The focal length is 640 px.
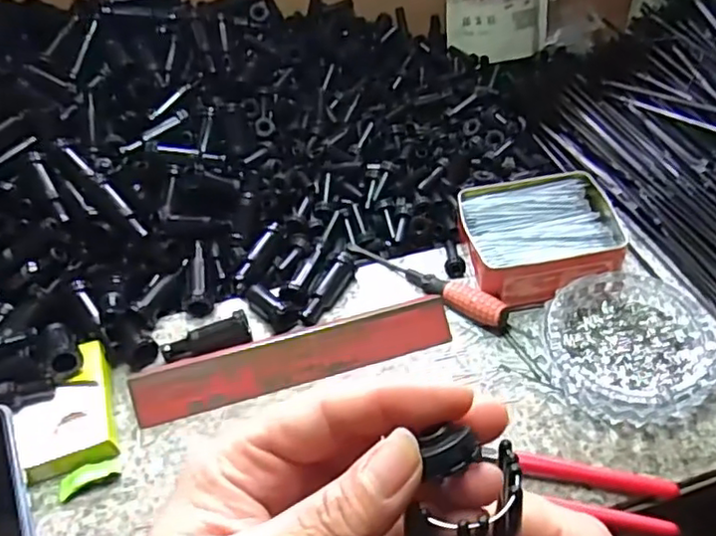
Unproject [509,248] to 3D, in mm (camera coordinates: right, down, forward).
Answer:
(123, -16, 507)

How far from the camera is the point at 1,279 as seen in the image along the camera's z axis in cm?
53.0

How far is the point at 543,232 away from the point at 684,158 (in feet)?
0.645

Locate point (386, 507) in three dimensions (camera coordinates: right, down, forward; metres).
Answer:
(0.008, 0.061, 0.162)

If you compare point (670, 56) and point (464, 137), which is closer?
point (464, 137)

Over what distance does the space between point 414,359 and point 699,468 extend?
21.2cm

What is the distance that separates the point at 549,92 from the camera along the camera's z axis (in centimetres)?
72.7

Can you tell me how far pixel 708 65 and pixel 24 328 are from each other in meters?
0.670

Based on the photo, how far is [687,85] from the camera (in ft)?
2.103

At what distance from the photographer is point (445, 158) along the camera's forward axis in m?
0.586

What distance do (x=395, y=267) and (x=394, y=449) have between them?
394mm

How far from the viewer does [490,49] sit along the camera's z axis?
754mm

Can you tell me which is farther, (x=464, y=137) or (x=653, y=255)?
(x=464, y=137)

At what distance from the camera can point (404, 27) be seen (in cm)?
78.0

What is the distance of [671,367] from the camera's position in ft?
1.418

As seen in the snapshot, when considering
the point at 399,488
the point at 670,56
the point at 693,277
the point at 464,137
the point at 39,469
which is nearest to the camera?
the point at 399,488

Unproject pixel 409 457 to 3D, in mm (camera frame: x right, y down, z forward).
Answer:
(14, 49, 164)

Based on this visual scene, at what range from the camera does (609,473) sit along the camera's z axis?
1.295 ft

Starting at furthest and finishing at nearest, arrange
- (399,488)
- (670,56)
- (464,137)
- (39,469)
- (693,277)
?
(670,56) > (464,137) > (693,277) > (39,469) > (399,488)

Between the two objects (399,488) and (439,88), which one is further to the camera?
(439,88)

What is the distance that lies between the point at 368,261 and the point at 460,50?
34.9 cm

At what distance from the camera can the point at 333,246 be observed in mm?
580

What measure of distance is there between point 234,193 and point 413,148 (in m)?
0.173
